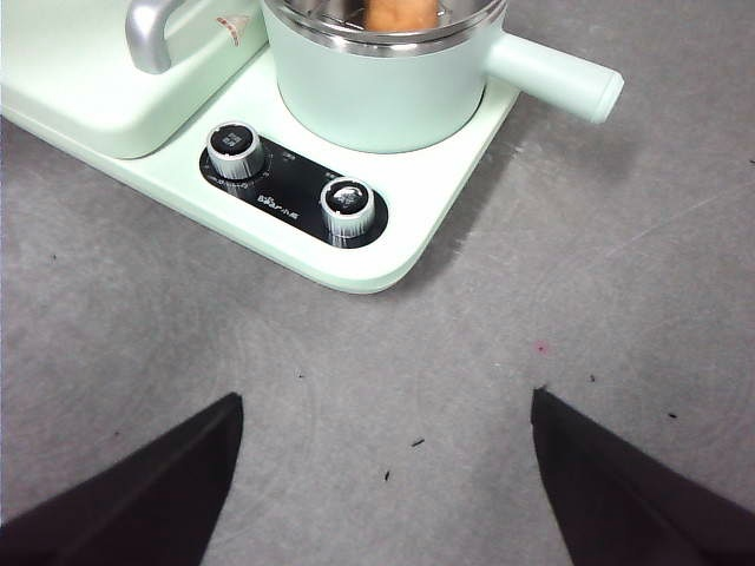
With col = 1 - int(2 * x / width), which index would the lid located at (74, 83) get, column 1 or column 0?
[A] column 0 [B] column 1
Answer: [B] column 1
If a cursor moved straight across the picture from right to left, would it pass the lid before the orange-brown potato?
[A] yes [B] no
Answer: [B] no
